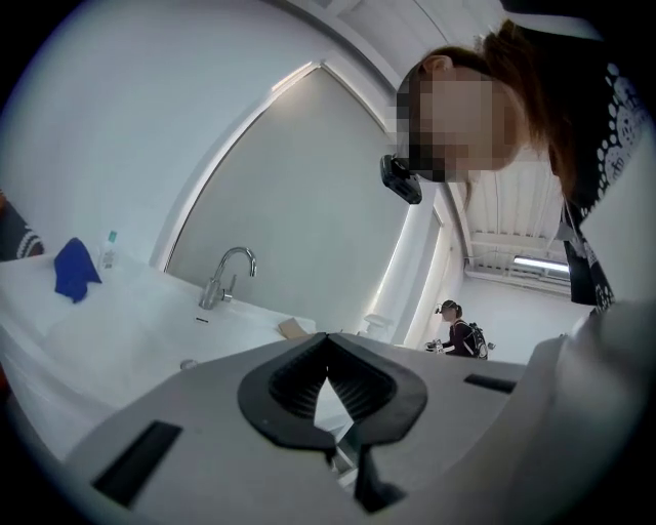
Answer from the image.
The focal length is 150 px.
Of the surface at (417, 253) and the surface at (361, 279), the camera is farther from the surface at (417, 253).
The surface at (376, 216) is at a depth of 1.22m.
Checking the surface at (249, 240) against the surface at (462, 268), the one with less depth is the surface at (249, 240).
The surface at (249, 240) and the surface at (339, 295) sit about 0.72m from each other.
